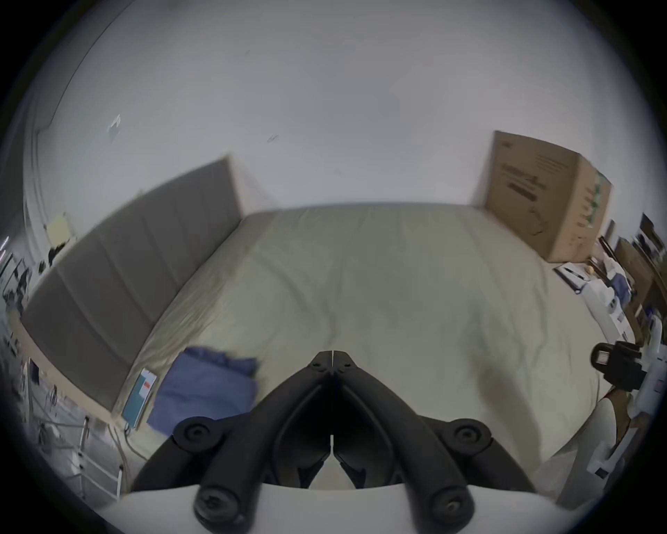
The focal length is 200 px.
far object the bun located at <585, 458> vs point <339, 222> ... Not visible
